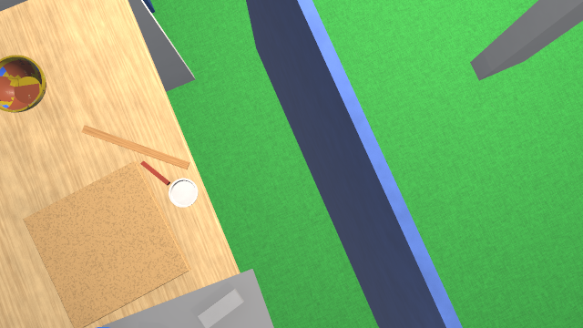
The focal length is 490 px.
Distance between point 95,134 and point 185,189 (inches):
8.6
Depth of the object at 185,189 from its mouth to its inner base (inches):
0.3
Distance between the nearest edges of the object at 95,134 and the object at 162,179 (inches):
0.5
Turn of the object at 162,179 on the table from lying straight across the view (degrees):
38
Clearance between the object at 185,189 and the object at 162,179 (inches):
0.2
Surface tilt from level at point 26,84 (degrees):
0
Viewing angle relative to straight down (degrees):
7
